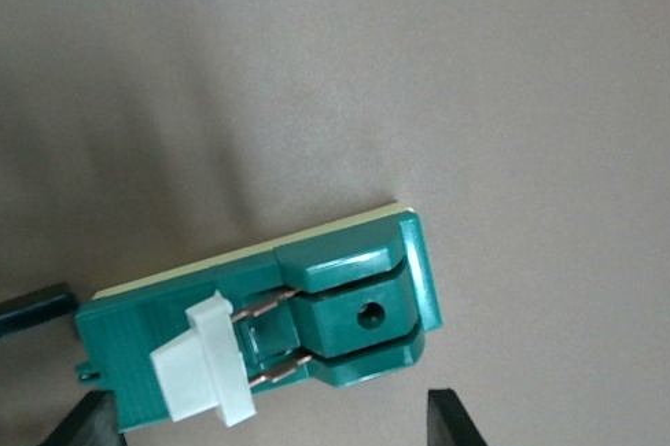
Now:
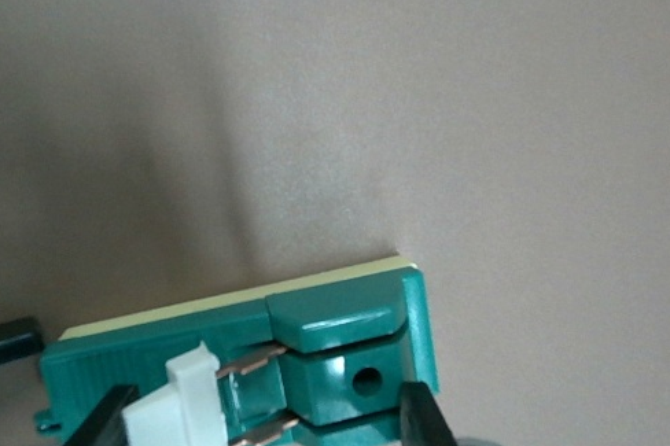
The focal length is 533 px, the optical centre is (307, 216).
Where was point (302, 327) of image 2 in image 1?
[307, 270]
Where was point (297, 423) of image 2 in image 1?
[310, 358]
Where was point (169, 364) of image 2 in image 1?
[188, 311]
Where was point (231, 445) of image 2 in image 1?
[251, 380]
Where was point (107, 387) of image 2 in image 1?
[137, 337]
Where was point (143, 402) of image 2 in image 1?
[168, 346]
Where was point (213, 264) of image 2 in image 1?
[224, 222]
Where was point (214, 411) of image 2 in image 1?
[233, 350]
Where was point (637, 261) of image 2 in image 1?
[630, 192]
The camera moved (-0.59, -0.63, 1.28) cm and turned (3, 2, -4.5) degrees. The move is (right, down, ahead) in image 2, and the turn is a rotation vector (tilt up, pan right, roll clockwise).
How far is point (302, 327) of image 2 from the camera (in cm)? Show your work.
In image 1: (307, 270)
Lens distortion: small
Corrected for the turn = (307, 270) rotated by (-3, -2, 4.5) degrees = (283, 297)
Disparity in y = 297 - 327 = -30 px
Pixels from centre = 297 - 216 = 81 px
Depth = (focal length * move down - pixels from centre * move ahead) / disparity = (533 * (-0.63) - 81 * 1.28) / (-30) = (-335.79 - 103.68) / (-30) = -439.47 / (-30) = 14.6 cm
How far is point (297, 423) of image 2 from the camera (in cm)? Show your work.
In image 1: (310, 358)
Lens distortion: small
Corrected for the turn = (310, 358) rotated by (-3, -2, 4.5) degrees = (279, 387)
Disparity in y = 387 - 423 = -36 px
Pixels from centre = 387 - 216 = 171 px
Depth = (focal length * move down - pixels from centre * move ahead) / disparity = (533 * (-0.63) - 171 * 1.28) / (-36) = (-335.79 - 218.88) / (-36) = -554.67 / (-36) = 15.4 cm
